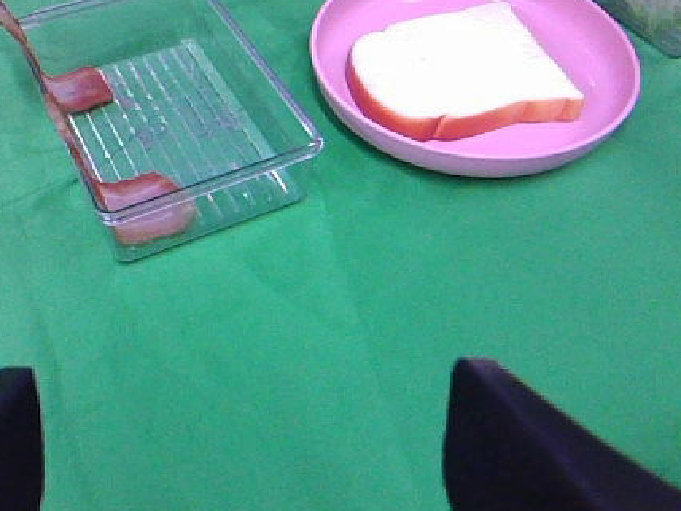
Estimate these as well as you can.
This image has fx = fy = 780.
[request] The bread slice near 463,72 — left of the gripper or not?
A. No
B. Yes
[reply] A.
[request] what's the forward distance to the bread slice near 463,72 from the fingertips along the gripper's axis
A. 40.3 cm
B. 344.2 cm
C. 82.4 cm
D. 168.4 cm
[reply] A.
